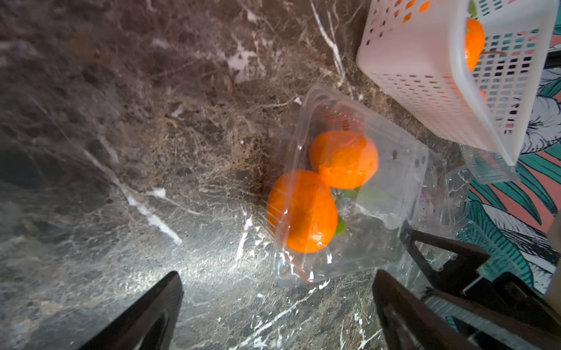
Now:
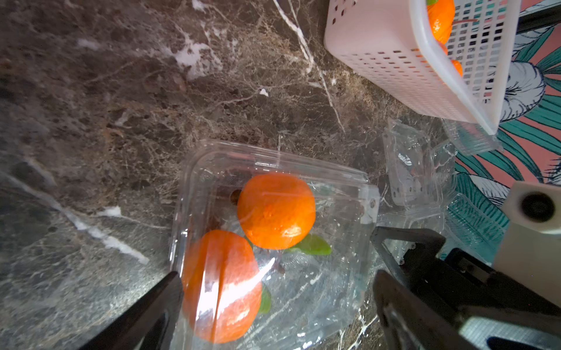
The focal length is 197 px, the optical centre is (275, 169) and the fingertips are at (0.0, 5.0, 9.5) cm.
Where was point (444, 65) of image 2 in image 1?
[473, 93]
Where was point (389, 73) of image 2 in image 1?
[416, 96]
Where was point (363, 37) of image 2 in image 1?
[397, 60]
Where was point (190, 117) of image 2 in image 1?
[233, 116]
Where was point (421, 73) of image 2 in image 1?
[448, 98]
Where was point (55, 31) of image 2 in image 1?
[136, 30]
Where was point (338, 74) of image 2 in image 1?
[365, 91]
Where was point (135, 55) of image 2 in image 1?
[195, 56]
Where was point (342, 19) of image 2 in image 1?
[377, 40]
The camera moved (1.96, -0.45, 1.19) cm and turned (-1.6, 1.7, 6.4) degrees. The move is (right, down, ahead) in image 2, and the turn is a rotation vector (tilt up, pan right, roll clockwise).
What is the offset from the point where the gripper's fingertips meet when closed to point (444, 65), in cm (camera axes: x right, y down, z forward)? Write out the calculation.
Same point in image 1: (473, 93)
Lens distortion: small, but non-square pixels can throw off triangulation
Estimated depth ≈ 14.3 cm
Right of the camera ≈ 12.3 cm
Down from the camera ≈ -7.1 cm
From the fingertips = (right, down, depth) - fingertips = (12.3, -7.1, 14.3) - (0.0, 5.0, 9.5) = (12.3, -12.1, 4.8) cm
Between the fingers? no
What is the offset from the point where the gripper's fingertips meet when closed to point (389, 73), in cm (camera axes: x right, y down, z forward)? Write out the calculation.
Same point in image 1: (416, 96)
Lens distortion: small
Without the rotation = (416, 96) rotated by (1.6, -1.7, -6.4) degrees = (400, 76)
Disparity in x = 400 - 389 = 11 px
Pixels from centre = 400 - 275 = 125 px
Depth = (focal length · move right - pixels from centre · move ahead) / disparity = (197 · 1.96 - 125 · 1.19) / 11 = (386.12 - 148.75) / 11 = 237.37 / 11 = 21.6 cm
Right of the camera ≈ 12.6 cm
Down from the camera ≈ -9.8 cm
From the fingertips = (right, down, depth) - fingertips = (12.6, -9.8, 21.6) - (0.0, 5.0, 9.5) = (12.6, -14.8, 12.1) cm
Between the fingers? no
